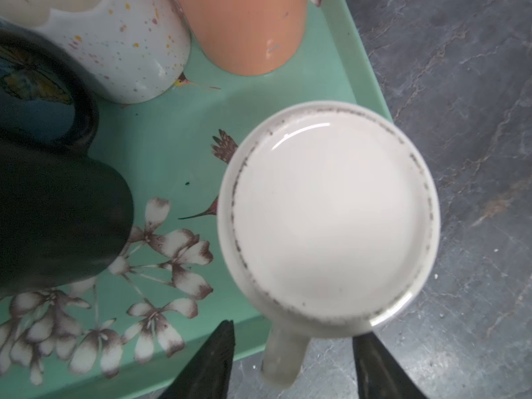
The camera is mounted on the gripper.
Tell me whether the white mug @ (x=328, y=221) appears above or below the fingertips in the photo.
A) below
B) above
B) above
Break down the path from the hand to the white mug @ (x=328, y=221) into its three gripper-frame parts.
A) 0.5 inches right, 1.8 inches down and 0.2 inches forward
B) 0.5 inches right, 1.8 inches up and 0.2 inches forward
B) 0.5 inches right, 1.8 inches up and 0.2 inches forward
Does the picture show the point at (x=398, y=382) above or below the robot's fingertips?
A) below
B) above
A) below
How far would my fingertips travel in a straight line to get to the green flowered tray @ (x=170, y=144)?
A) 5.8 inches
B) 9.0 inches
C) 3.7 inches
A) 5.8 inches
